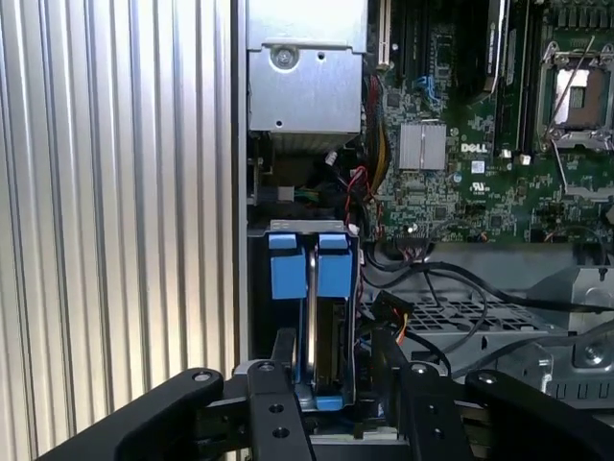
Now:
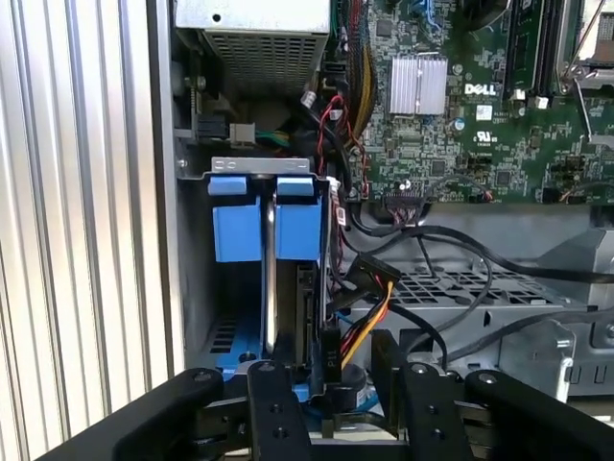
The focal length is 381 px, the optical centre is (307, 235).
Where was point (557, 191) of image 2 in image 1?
[542, 232]
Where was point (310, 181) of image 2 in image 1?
[344, 237]
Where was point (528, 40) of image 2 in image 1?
[511, 111]
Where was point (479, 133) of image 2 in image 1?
[474, 184]
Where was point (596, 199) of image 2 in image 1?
[576, 238]
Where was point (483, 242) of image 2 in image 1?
[480, 275]
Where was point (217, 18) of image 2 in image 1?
[279, 123]
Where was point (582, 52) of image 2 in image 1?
[558, 117]
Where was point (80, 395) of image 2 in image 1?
hidden
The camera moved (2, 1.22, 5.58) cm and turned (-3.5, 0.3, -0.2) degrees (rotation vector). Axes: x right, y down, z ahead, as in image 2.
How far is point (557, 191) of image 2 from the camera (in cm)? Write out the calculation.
Match in image 1: (542, 232)
Lens distortion: small
With the camera's turn undone = (542, 232) rotated by (3.5, -0.3, 0.2) degrees = (540, 210)
Disparity in y = 210 − 191 = 19 px
Pixels from centre = 210 − 235 = -25 px
Depth = (focal length × move down − pixels from centre × move ahead) / disparity = (381 × 1.22 − (-25) × 5.58) / 19 = (464.82 − (-139.5)) / 19 = 604.32 / 19 = 31.8 cm
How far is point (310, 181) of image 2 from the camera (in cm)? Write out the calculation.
Match in image 1: (344, 237)
Lens distortion: small
With the camera's turn undone = (344, 237) rotated by (3.5, -0.3, 0.2) degrees = (342, 214)
Disparity in y = 214 − 181 = 33 px
Pixels from centre = 214 − 235 = -21 px
Depth = (focal length × move down − pixels from centre × move ahead) / disparity = (381 × 1.22 − (-21) × 5.58) / 33 = (464.82 − (-117.18)) / 33 = 582 / 33 = 17.6 cm
